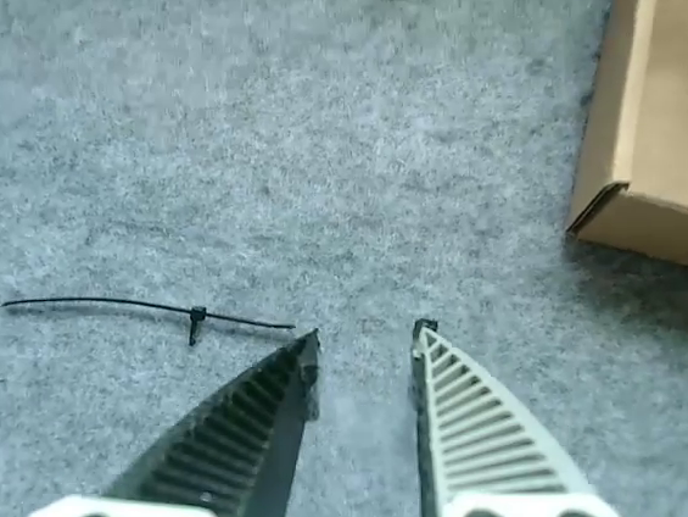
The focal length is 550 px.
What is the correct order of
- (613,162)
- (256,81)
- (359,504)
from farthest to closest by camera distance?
1. (256,81)
2. (359,504)
3. (613,162)

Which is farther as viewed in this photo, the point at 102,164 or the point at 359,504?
the point at 102,164

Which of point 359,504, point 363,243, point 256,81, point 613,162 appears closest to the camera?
point 613,162

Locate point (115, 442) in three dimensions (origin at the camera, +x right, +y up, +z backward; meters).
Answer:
(-0.079, -0.063, -0.187)

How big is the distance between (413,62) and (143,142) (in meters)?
0.111

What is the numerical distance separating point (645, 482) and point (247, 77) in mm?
199

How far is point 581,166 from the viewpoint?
19.0 centimetres

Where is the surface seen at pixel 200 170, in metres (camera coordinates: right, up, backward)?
(-0.055, 0.034, -0.212)

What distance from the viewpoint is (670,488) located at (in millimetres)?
168

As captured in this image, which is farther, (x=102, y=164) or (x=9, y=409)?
(x=102, y=164)

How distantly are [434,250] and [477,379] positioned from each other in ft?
0.285

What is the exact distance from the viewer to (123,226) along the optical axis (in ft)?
0.685

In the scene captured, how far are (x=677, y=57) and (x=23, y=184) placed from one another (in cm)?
25.3

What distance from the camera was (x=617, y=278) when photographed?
18.6 cm

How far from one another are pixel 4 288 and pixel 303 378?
0.144 metres

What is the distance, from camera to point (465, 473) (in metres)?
0.088

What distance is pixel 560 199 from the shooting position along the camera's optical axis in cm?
19.6

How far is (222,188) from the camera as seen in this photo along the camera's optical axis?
8.24 inches

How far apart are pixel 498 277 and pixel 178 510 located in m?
0.140

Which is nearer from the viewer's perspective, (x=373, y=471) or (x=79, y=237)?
(x=373, y=471)

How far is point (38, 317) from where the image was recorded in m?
0.202

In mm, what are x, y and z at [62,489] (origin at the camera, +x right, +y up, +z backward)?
(-96, -79, -185)

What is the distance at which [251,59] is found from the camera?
223 millimetres
